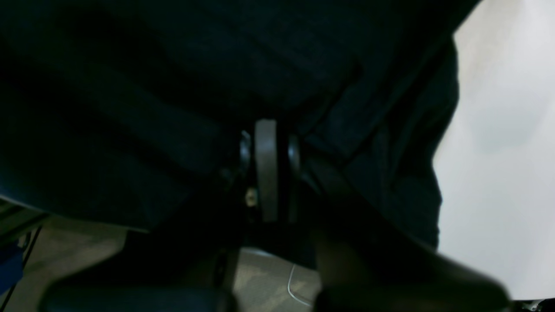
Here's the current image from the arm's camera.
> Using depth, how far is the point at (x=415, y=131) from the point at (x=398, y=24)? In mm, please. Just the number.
49
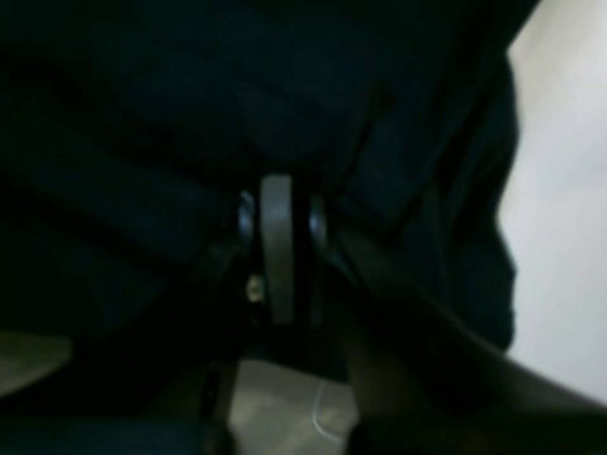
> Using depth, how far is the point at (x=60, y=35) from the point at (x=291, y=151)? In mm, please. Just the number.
72
